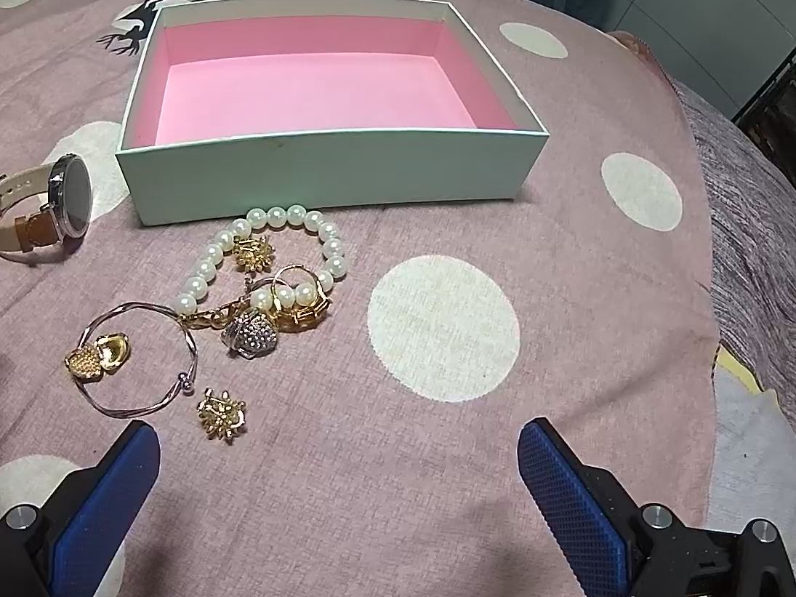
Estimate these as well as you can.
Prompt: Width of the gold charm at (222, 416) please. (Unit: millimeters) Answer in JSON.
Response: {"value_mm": 18}

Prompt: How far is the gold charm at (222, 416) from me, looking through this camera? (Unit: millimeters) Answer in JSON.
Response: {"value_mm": 158}

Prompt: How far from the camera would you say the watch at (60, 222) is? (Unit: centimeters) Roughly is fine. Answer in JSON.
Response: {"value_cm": 17}

